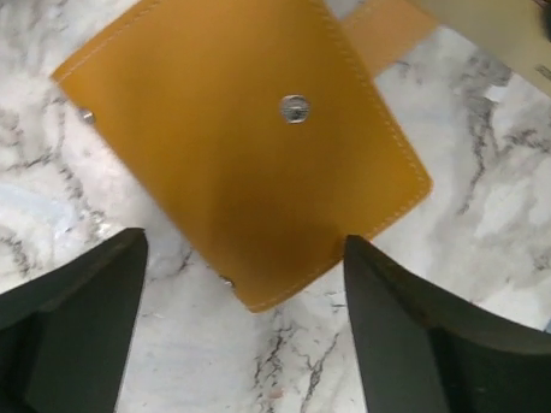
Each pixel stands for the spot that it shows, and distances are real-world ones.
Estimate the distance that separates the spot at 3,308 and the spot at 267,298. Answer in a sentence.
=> Measured in 3D, the distance from the spot at 3,308 to the spot at 267,298 is 3.8 inches.
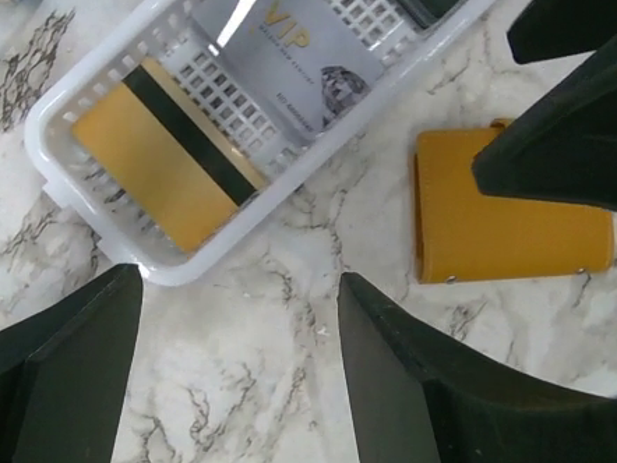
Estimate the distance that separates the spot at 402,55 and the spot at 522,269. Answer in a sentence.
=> Measured in 3D, the distance from the spot at 402,55 to the spot at 522,269 is 5.1 inches.
